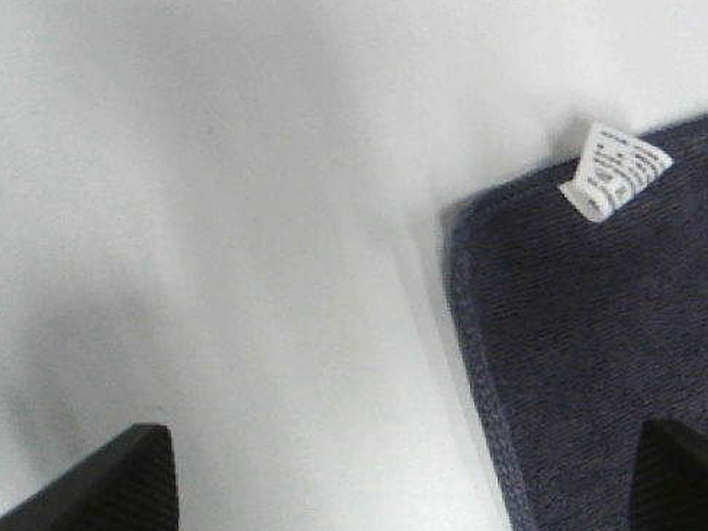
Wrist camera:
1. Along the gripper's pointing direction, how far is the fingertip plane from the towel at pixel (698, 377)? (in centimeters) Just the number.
7.5
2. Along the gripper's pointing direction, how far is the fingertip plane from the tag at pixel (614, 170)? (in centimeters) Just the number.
7.3
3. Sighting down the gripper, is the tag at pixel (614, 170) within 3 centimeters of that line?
No.
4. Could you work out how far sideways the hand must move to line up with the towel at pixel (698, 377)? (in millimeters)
right 83
